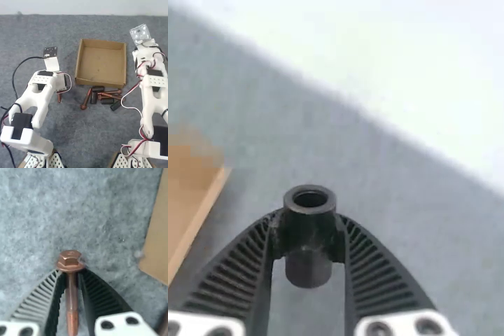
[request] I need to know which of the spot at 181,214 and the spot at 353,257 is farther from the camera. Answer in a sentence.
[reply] That's the spot at 181,214.
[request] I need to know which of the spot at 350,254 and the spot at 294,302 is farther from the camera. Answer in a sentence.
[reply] That's the spot at 294,302.
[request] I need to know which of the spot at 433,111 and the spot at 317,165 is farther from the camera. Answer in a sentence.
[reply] That's the spot at 433,111.
